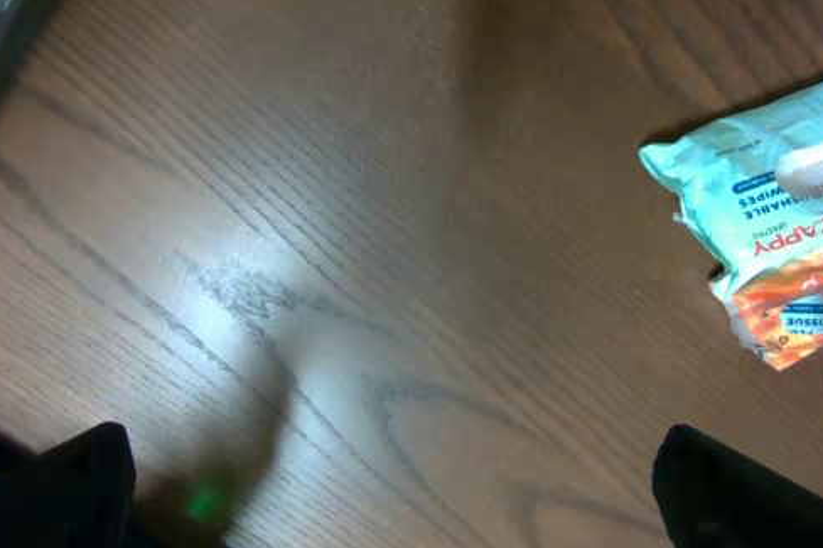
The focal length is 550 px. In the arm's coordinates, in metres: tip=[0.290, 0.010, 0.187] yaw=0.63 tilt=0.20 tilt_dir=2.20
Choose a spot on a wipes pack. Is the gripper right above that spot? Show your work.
Wipes pack: pixel (786, 176)
Where the gripper would land: (393, 229)
Error right in the image: about 0.175 m
Error up in the image: about 0.035 m
Image right, in the arm's axes = (cos(yaw), sin(yaw)) = (cos(0.63), sin(0.63)) = (0.808, 0.589)
Image up, in the arm's axes = (-sin(yaw), cos(yaw)) = (-0.589, 0.808)
Move = error right * image right + error up * image up = 0.175 * (0.808, 0.589) + 0.035 * (-0.589, 0.808) = (0.121, 0.131) m
Goal = tip + move = (0.290, 0.010) + (0.121, 0.131) = (0.411, 0.141) m
Length of the move = sqrt(0.121^2 + 0.131^2) = 0.178 m
Lined up (within 0.02 m)? 0.178 >= 0.02, so no
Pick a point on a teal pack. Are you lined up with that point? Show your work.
Teal pack: pixel (761, 226)
Where the gripper would land: (393, 229)
Error right in the image: about 0.165 m
Error up in the image: about 0.012 m
Image right, in the arm's axes = (cos(yaw), sin(yaw)) = (cos(0.63), sin(0.63)) = (0.808, 0.589)
Image up, in the arm's axes = (-sin(yaw), cos(yaw)) = (-0.589, 0.808)
Move = error right * image right + error up * image up = 0.165 * (0.808, 0.589) + 0.012 * (-0.589, 0.808) = (0.126, 0.107) m
Goal = tip + move = (0.290, 0.010) + (0.126, 0.107) = (0.416, 0.117) m
Length of the move = sqrt(0.126^2 + 0.107^2) = 0.165 m
Lined up (within 0.02 m)? 0.165 >= 0.02, so no
